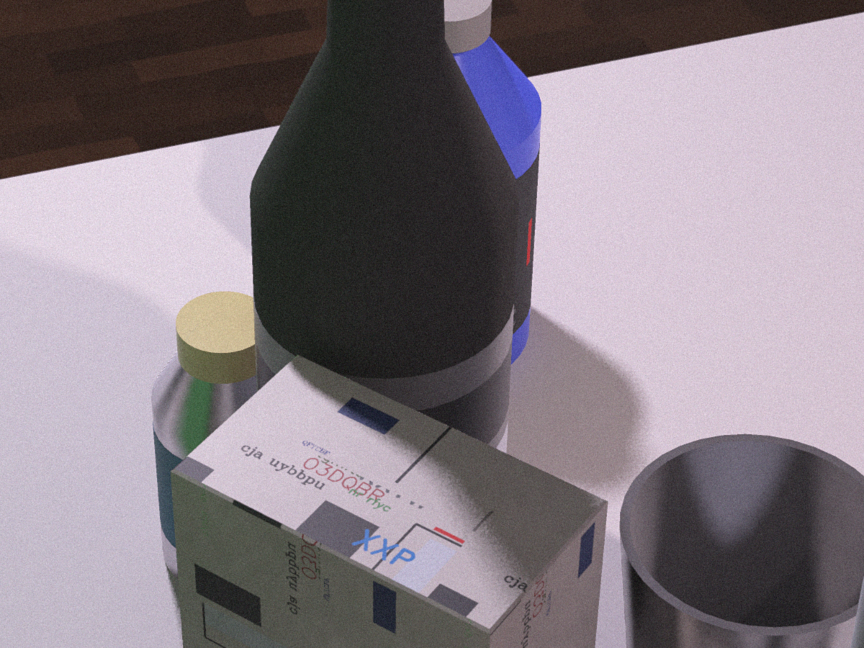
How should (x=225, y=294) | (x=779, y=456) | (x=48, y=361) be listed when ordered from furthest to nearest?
(x=48, y=361) > (x=225, y=294) > (x=779, y=456)

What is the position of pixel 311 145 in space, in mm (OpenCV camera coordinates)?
(-32, -48, 672)

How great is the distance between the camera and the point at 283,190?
68.2 cm

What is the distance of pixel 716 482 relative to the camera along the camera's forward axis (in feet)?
2.450

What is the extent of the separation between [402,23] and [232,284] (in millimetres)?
327

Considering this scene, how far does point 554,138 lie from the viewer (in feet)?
3.401

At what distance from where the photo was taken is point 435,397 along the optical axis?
2.321 ft

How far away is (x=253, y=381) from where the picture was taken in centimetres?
79.2

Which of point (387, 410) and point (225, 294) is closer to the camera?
point (387, 410)

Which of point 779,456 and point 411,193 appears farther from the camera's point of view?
point 779,456

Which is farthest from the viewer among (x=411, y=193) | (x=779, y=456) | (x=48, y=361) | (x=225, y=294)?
(x=48, y=361)

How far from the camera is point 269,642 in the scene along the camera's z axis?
67.7 centimetres

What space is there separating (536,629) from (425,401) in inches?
3.52

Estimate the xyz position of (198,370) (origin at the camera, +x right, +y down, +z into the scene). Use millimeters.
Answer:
(-74, 15, 786)

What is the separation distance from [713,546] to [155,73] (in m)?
1.808

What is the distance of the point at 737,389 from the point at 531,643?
0.969 ft

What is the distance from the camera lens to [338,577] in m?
0.641

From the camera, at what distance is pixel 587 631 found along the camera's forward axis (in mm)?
679

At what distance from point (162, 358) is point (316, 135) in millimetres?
275

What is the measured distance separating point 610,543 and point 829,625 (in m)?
0.183

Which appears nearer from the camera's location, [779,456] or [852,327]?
[779,456]

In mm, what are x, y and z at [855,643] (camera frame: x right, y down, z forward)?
(102, 77, 603)

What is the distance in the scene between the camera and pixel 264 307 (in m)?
0.708
